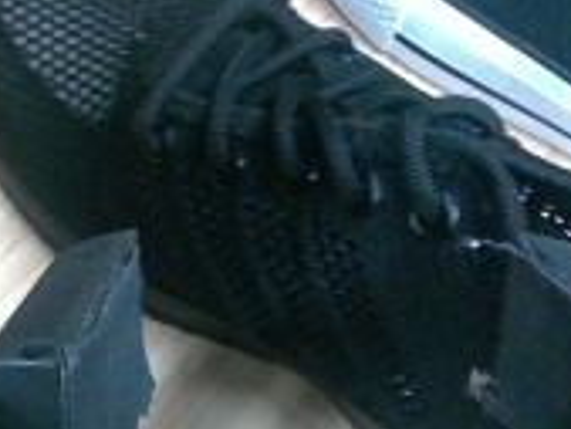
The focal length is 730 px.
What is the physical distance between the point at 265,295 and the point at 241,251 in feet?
0.036

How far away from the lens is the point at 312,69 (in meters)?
0.166

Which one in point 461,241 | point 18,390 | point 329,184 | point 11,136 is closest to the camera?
point 18,390

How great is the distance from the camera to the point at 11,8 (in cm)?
19.4

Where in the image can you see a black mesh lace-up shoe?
(302, 184)

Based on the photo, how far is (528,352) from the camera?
0.309 ft

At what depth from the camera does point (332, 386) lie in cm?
16.6

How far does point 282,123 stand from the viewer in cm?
14.6

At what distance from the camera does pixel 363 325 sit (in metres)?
0.149

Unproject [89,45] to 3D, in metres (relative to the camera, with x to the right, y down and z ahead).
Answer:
(-0.050, -0.042, 0.186)

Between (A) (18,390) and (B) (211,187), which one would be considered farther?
(B) (211,187)

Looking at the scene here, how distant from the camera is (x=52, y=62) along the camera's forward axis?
0.188m

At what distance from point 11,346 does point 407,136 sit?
8.3 centimetres

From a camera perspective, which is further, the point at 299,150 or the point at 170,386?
the point at 170,386

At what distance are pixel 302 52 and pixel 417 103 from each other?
0.037 m

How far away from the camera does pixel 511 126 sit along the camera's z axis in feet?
0.865

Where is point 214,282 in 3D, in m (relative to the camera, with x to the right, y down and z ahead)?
(-0.017, 0.016, 0.170)

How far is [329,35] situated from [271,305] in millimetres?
66
